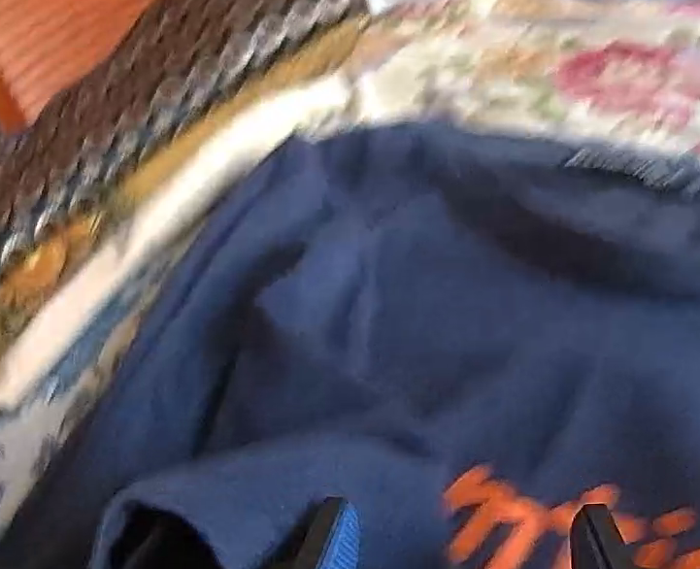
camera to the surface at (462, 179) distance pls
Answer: 9.2in.
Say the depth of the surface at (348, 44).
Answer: 13.1in.
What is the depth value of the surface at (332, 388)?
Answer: 6.6in.
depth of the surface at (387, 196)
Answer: 9.5in.
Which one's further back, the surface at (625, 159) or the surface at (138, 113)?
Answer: The surface at (138, 113).
